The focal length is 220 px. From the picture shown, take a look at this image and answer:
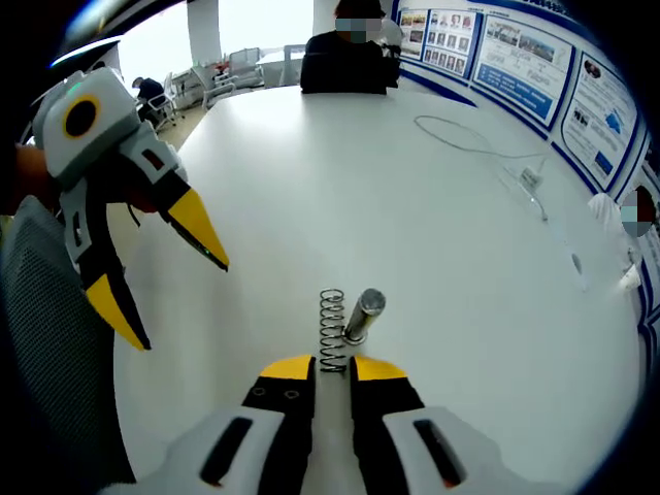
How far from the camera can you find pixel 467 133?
14.26 inches

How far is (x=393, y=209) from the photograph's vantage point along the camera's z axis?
0.650 feet

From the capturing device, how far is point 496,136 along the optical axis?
15.83 inches

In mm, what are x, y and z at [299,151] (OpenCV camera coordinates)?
(-44, -132, 253)

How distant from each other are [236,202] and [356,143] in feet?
0.58

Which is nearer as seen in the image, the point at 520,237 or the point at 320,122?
the point at 520,237

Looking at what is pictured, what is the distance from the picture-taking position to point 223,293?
5.66 inches

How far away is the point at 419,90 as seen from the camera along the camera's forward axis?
8.244 feet

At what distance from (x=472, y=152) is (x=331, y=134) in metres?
0.26

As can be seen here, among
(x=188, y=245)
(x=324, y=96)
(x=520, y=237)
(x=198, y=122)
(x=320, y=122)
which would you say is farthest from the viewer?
(x=198, y=122)

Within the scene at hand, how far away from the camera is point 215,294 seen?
5.61 inches

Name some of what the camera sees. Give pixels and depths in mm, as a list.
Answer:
- spring (330,330): 133 mm
- metal pin (364,312): 84 mm

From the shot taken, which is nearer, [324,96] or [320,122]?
[320,122]

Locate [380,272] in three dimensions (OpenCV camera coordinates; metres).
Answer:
(0.034, 0.014, 0.159)

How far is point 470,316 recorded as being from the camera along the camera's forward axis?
5.51 inches

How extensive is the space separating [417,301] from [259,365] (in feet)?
0.38

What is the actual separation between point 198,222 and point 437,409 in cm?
13.3

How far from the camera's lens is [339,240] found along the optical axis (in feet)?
0.57
